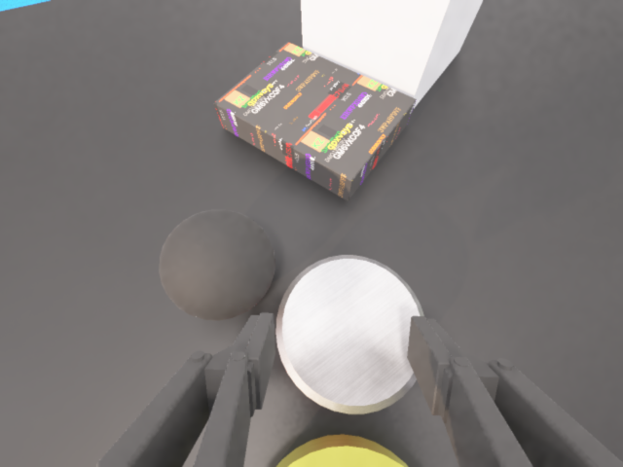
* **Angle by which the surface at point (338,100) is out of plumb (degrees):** 90
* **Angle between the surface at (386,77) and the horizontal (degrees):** 90
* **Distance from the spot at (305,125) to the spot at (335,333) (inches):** 6.3
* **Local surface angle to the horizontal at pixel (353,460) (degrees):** 0
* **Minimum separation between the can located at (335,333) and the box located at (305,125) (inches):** 2.3
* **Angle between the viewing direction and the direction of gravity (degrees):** 25
